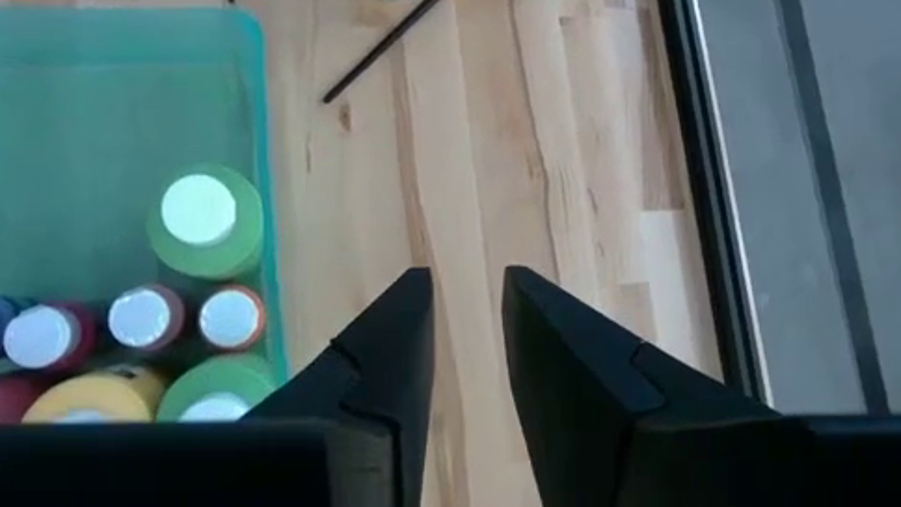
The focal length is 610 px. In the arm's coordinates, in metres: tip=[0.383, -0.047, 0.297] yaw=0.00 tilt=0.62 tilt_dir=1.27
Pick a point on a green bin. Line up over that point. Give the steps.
Green bin: at (71, 69)
Spot straight below the gripper: (342, 326)
Offset right in the picture ~ -0.180 m
Offset up in the picture ~ 0.160 m
Picture right, in the arm's axes = (cos(yaw), sin(yaw)) = (cos(0.00), sin(0.00)) = (1.000, 0.000)
Picture up, in the arm's axes = (-sin(yaw), cos(yaw)) = (0.000, 1.000)
Move = offset right * picture right + offset up * picture up = -0.180 * (1.000, 0.000) + 0.160 * (0.000, 1.000) = (-0.180, 0.160) m
Target = tip + move = (0.383, -0.047) + (-0.180, 0.160) = (0.203, 0.113) m
Distance to move = sqrt((-0.180)**2 + 0.160**2) = 0.241 m
Lined up already (within 0.02 m)? 0.241 >= 0.02, so no
